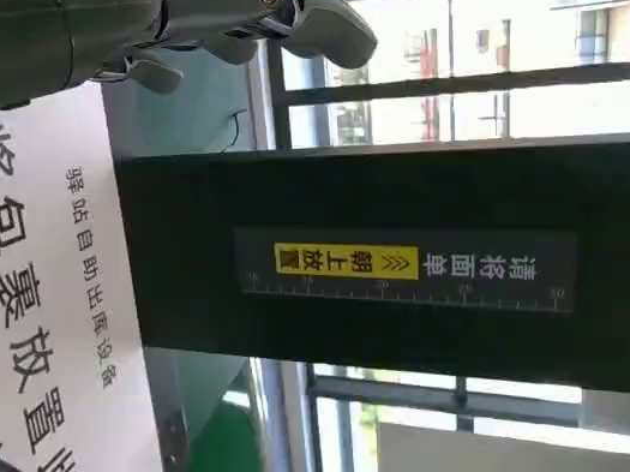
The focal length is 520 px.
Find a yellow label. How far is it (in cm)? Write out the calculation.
Location: (348, 261)
Endpoints: (275, 259), (417, 263)
Span in pixels = sqrt((417 - 275)**2 + (263 - 259)**2) = 142 px
Real span ~ 7.9 cm
Distance from the camera = focal length * real span / span in pixels = 520 * 7.9 / 142 = 28.9 cm
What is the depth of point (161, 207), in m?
0.324
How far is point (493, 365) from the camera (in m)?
0.269
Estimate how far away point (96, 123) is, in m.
0.310
